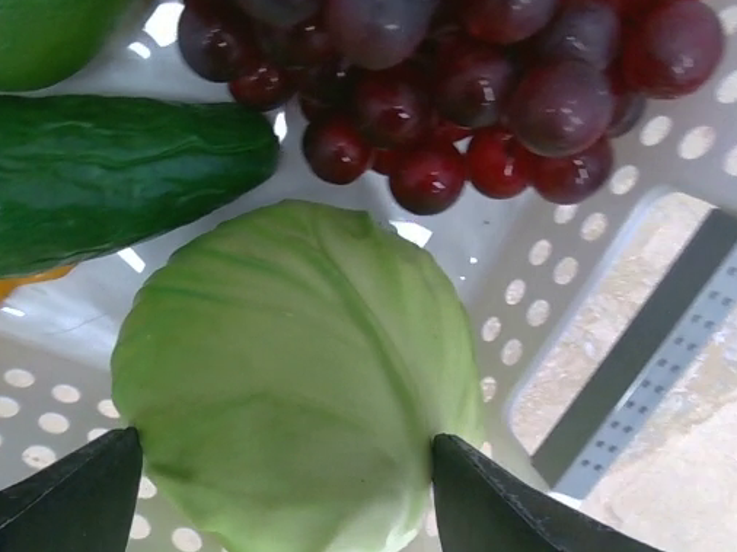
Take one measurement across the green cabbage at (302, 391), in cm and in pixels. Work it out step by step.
Actual size ≈ 8.2 cm
Edges: (147, 463), (466, 316)
Apparent size = √((466 − 147)² + (463 − 316)²) = 351 px
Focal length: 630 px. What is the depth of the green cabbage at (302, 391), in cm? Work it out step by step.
Depth = focal length × actual size ÷ apparent size = 630 × 8.2 ÷ 351 = 14.7 cm
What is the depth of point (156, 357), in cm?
14.0
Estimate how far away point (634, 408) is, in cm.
15.5
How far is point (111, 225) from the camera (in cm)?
15.9
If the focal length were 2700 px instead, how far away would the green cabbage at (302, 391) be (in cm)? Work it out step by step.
Depth = focal length × actual size ÷ apparent size = 2700 × 8.2 ÷ 351 = 63.1 cm
